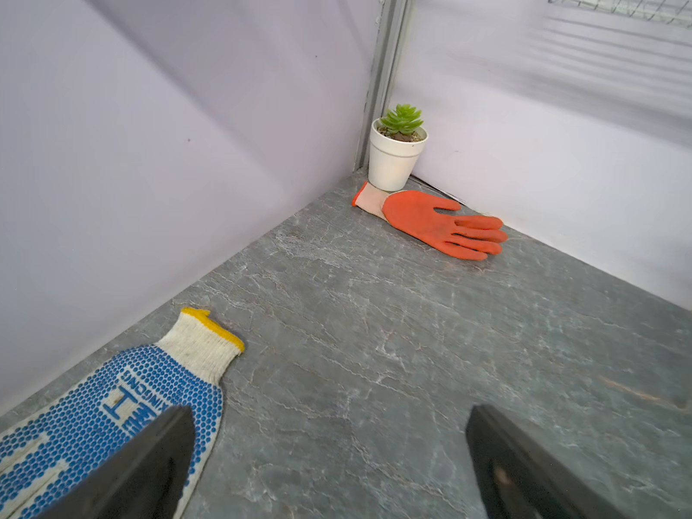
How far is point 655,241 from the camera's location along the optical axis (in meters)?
0.433

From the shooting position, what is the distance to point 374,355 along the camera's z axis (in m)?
0.298

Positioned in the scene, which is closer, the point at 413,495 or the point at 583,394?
the point at 413,495

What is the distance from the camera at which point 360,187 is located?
51.2cm

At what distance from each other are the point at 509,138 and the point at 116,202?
0.509m

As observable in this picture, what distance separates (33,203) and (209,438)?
0.684 feet

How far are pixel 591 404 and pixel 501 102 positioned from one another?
14.59 inches

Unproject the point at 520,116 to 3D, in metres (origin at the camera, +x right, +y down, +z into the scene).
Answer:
(0.246, -0.192, 0.436)

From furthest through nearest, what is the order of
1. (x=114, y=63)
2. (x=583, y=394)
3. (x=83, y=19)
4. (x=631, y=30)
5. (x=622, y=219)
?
(x=622, y=219), (x=631, y=30), (x=583, y=394), (x=114, y=63), (x=83, y=19)

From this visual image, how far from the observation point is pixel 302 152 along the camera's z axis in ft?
1.382

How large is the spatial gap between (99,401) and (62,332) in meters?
0.073

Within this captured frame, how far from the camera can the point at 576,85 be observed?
392mm

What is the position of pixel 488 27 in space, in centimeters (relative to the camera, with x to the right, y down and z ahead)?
(19.0, -29.3, 40.5)

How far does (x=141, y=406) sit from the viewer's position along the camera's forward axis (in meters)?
0.224

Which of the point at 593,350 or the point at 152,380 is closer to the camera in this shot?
the point at 152,380

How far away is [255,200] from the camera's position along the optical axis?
14.88 inches

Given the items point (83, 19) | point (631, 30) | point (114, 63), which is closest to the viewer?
point (83, 19)

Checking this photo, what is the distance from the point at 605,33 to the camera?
14.07 inches

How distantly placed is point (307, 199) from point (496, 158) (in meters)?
0.303

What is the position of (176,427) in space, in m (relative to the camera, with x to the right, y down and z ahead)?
(-0.048, 0.044, 0.078)

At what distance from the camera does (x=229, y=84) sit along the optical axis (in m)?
0.286

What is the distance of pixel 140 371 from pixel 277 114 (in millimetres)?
300

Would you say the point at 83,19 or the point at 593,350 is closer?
the point at 83,19
